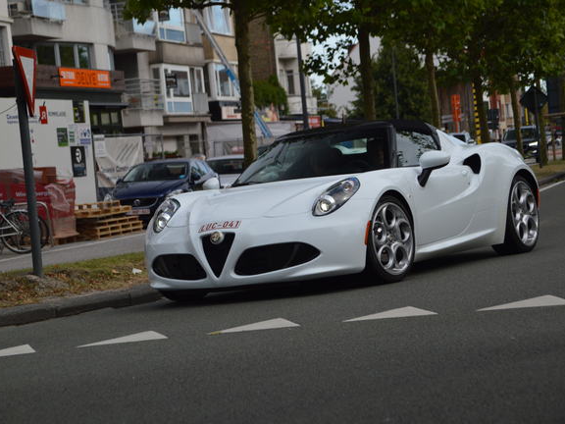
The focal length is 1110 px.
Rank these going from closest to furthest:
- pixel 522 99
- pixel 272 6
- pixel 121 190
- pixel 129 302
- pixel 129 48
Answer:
pixel 129 302 → pixel 272 6 → pixel 121 190 → pixel 522 99 → pixel 129 48

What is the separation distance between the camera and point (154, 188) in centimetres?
2254

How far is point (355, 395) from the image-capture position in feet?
15.7

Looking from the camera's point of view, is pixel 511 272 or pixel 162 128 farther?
pixel 162 128

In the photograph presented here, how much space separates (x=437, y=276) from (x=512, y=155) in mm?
2132

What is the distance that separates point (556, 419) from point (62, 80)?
38579mm

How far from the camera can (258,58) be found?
71.2 m

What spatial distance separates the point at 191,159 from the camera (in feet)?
78.9

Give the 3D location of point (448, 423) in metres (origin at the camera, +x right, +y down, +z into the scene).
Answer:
(0.63, 0.80, 4.20)

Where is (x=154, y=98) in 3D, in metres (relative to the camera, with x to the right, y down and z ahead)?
(-5.92, -5.24, 51.38)

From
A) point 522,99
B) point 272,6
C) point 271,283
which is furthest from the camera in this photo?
point 522,99

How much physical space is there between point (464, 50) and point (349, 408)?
31.6 m

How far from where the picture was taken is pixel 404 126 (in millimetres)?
9800

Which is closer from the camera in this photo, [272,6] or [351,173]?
[351,173]

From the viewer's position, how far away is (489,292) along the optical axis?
771 centimetres

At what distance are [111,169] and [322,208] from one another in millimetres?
29363

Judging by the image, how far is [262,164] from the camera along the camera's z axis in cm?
978

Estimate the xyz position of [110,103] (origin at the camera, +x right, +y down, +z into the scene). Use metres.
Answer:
(-6.90, -4.35, 44.56)

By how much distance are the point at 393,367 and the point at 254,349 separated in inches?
42.8

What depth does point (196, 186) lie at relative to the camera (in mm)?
22141

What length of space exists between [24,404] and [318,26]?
1976 cm

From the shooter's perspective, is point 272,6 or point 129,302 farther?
point 272,6

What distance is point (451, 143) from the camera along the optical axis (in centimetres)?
1016
